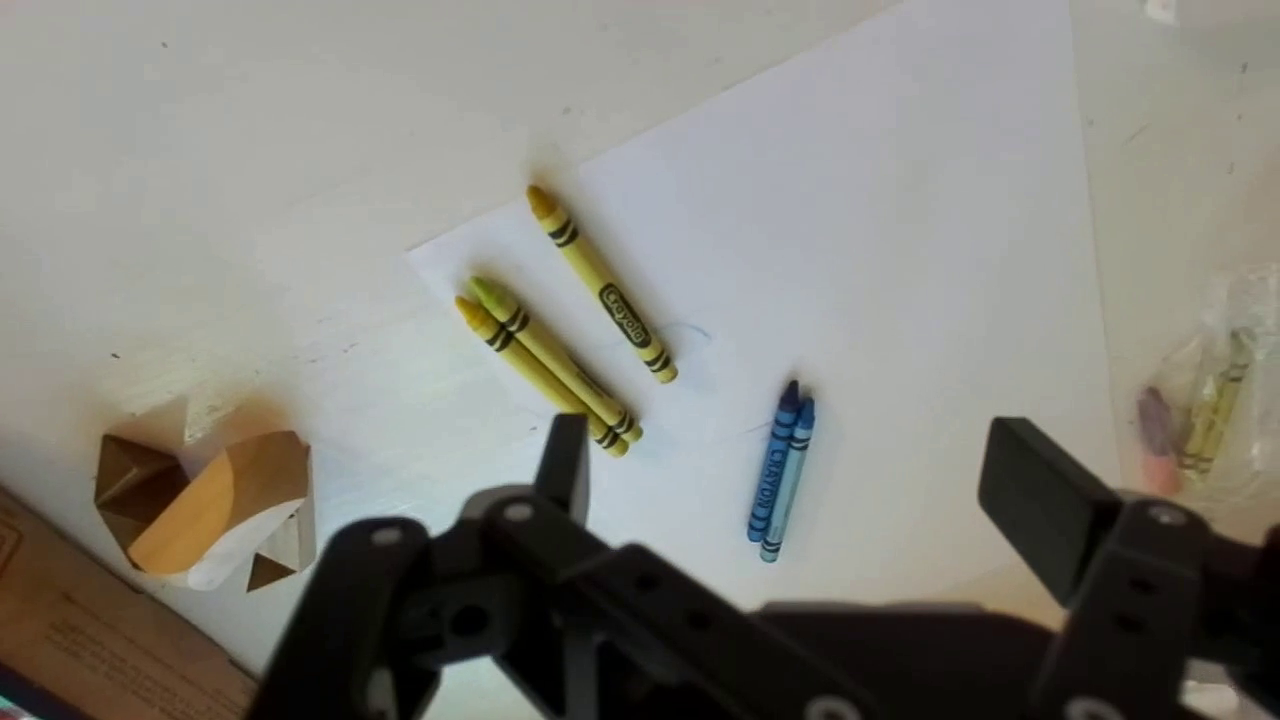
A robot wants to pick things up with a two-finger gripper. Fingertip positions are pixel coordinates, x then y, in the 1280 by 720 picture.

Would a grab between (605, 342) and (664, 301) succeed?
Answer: Yes

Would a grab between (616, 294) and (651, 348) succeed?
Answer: No

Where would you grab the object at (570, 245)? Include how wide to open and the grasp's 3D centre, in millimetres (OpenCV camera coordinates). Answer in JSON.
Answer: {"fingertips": [[569, 306], [643, 262]], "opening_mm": 30, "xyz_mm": [-13, -27, 252]}

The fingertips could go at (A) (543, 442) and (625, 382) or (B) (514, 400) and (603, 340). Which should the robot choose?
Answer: B

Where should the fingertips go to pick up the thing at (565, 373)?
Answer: [[517, 397], [598, 338]]

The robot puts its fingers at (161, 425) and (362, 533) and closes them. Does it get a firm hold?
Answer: Yes

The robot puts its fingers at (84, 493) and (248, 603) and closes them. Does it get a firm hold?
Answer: No

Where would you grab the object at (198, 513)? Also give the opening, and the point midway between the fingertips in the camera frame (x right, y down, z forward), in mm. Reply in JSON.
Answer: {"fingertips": [[138, 471], [347, 532]], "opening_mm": 75, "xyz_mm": [-150, 53, 277]}

